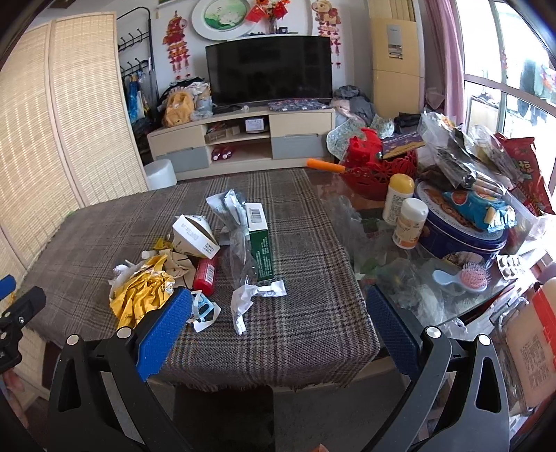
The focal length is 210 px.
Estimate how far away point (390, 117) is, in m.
1.428
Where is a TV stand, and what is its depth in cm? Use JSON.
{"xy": [296, 135], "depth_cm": 147.6}
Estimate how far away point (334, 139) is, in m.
1.483
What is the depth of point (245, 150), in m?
1.747
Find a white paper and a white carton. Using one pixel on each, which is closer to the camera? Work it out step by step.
White paper: at (240, 305), depth ~ 24.0 cm
White carton: at (194, 237), depth ~ 27.9 cm
Depths: 24.0 < 27.9
Closer: white paper
